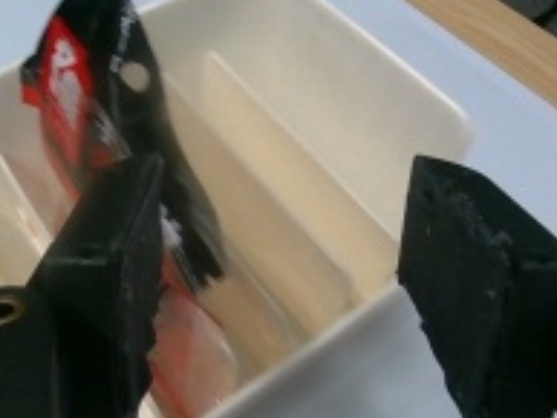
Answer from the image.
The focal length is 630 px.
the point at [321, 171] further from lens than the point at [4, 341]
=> Yep
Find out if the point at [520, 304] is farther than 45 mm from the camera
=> Yep
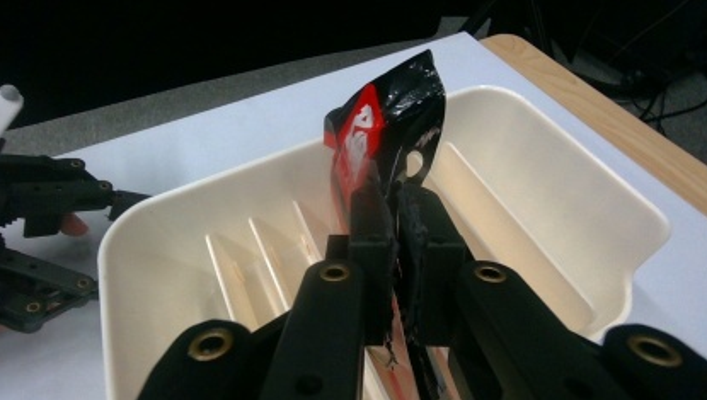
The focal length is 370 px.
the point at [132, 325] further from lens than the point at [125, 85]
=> Nope
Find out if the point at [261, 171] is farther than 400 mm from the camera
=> Nope
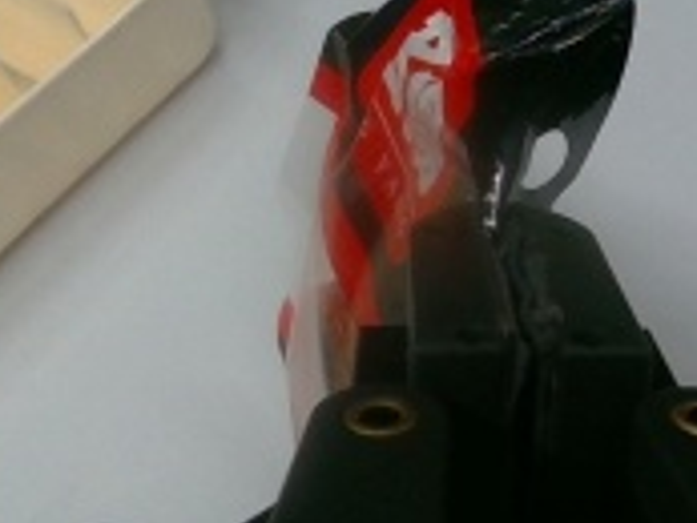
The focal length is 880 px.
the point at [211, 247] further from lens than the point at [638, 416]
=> Yep
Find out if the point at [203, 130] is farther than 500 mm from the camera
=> Nope
